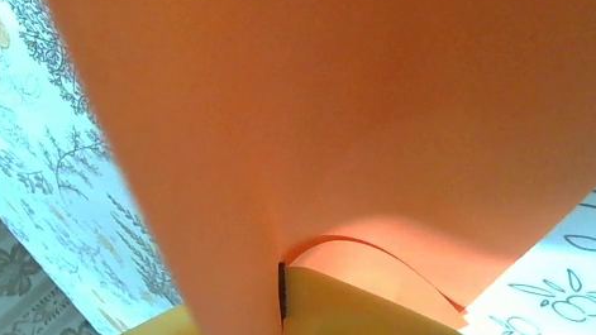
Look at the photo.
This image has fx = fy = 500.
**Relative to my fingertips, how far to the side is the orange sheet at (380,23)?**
Right: 0.014m

